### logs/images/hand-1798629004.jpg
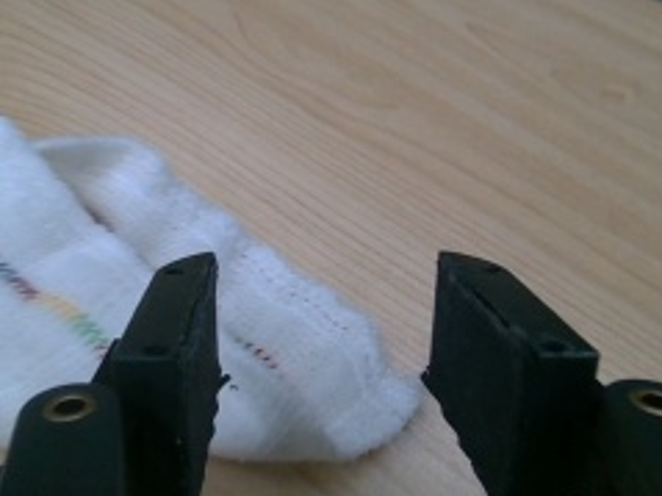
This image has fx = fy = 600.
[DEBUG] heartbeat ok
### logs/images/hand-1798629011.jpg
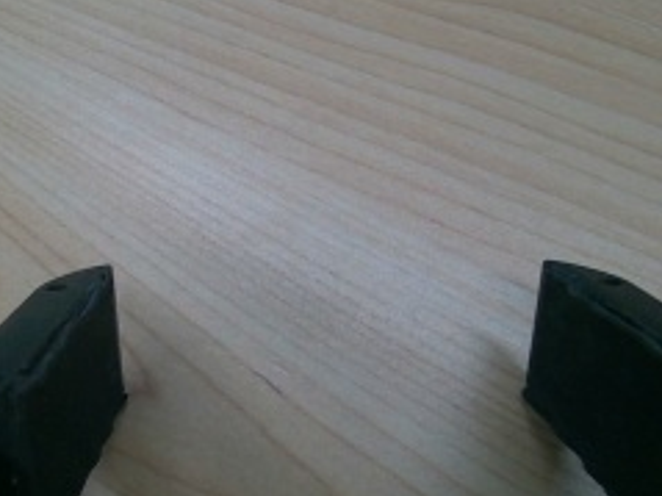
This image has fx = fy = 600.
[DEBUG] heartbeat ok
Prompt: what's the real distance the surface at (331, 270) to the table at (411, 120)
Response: about 43 mm

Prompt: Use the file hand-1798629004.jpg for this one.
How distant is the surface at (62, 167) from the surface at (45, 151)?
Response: about 6 mm

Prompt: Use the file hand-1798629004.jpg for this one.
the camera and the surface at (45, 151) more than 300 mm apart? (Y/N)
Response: N

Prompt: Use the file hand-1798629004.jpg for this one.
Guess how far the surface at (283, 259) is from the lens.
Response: about 175 mm

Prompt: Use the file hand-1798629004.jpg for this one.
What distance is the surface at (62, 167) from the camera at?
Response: about 167 mm

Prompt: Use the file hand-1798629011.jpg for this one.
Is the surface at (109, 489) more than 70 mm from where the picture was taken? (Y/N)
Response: Y

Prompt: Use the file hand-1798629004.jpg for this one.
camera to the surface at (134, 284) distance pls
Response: about 149 mm

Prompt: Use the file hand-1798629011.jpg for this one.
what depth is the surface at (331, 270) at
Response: about 116 mm

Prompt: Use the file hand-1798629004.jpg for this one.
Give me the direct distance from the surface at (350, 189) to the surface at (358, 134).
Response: about 25 mm

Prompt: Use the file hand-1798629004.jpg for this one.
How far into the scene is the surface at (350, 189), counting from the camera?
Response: about 194 mm

